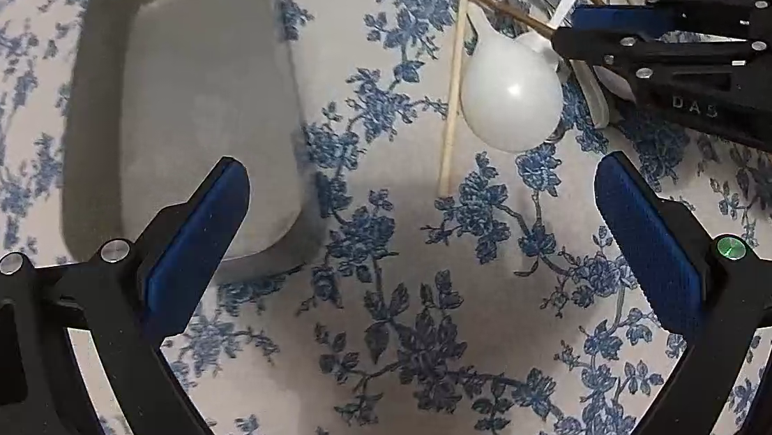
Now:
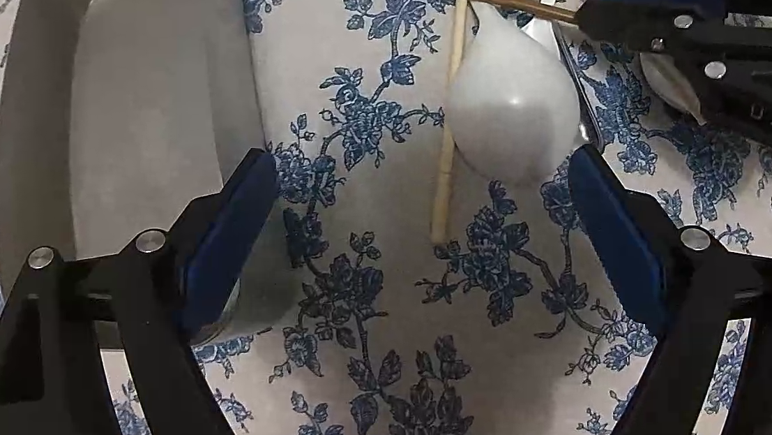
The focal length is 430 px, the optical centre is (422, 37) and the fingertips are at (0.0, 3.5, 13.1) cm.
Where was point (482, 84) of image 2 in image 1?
[484, 76]
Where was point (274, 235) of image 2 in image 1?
[307, 194]
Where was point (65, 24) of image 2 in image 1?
[120, 27]
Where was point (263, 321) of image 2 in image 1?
[295, 262]
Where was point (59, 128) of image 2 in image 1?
[114, 113]
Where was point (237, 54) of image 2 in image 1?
[282, 56]
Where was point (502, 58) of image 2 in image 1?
[500, 58]
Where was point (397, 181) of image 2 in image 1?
[407, 152]
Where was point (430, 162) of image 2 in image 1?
[433, 138]
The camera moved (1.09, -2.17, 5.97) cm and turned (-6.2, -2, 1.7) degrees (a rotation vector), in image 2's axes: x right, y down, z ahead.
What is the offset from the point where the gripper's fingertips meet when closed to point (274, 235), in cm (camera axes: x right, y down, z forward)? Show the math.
Match in image 1: (307, 194)
Lens distortion: too large to triangulate
Estimated depth ≈ 14.2 cm
Right of the camera ≈ -5.5 cm
Down from the camera ≈ 7.4 cm
Offset = (right, down, depth) − fingertips = (-5.5, 7.4, 14.2) − (0.0, 3.5, 13.1) = (-5.5, 3.9, 1.1) cm
If I closed now, would that point be between the fingertips? no
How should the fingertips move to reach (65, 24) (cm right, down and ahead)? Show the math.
Match in image 1: (120, 27)
Lens distortion: too large to triangulate
Estimated depth ≈ 18.9 cm
Right of the camera ≈ -21.1 cm
Down from the camera ≈ -0.8 cm
Offset = (right, down, depth) − fingertips = (-21.1, -0.8, 18.9) − (0.0, 3.5, 13.1) = (-21.1, -4.3, 5.8) cm
If I closed now, would that point be between the fingertips? no
